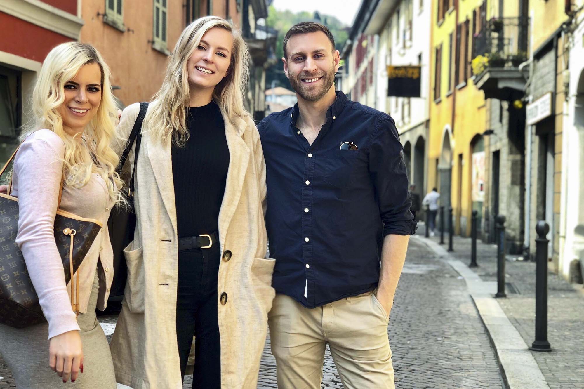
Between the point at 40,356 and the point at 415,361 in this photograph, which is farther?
the point at 415,361

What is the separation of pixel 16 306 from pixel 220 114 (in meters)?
1.19

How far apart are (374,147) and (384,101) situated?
36505 mm

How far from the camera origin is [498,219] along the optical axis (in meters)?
9.45

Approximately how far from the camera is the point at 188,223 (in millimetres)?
2855

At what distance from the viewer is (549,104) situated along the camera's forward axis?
1271 centimetres

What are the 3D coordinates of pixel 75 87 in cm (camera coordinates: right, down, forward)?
(-73, -36, 255)

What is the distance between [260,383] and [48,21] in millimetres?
8130

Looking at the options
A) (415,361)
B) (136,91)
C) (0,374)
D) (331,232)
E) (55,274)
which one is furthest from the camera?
(136,91)

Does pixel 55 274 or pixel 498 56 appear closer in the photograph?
pixel 55 274

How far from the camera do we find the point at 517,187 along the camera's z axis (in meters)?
16.9

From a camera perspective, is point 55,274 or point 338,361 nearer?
point 55,274

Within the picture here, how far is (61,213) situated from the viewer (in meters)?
2.37

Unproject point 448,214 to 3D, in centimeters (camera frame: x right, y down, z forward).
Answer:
(504, 65, 2447)

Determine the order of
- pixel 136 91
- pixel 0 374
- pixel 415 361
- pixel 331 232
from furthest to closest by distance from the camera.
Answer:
pixel 136 91
pixel 415 361
pixel 0 374
pixel 331 232

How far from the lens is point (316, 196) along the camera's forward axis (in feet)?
9.69

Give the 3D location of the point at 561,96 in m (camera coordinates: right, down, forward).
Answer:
(4.34, -1.58, 12.21)

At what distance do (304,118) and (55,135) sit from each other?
1068mm

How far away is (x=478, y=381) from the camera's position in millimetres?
5367

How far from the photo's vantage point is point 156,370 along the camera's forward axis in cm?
280

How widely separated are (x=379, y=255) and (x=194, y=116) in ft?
3.05

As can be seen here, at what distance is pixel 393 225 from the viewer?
3004 mm

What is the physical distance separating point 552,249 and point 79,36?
27.5ft
